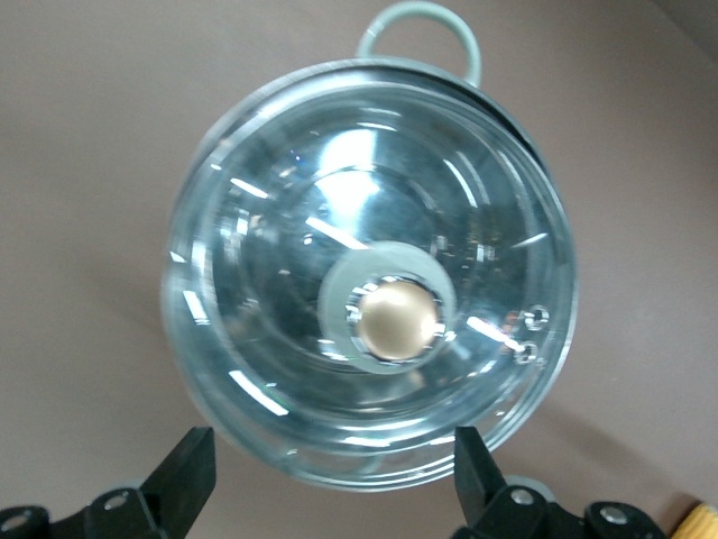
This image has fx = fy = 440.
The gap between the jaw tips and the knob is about 2.2 inches.
